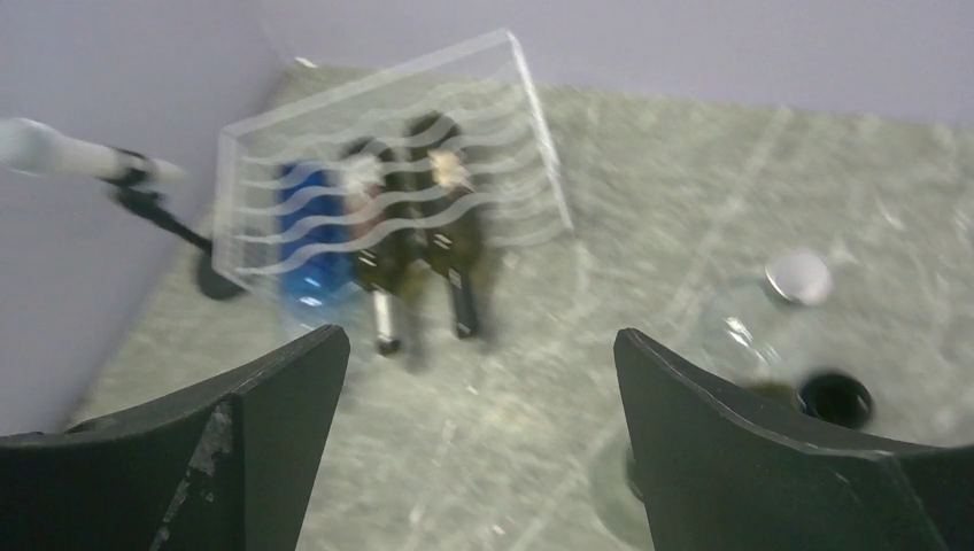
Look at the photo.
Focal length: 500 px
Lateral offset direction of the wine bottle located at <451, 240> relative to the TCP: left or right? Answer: left
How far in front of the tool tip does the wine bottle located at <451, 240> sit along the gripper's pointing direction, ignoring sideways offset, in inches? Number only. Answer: 12.3
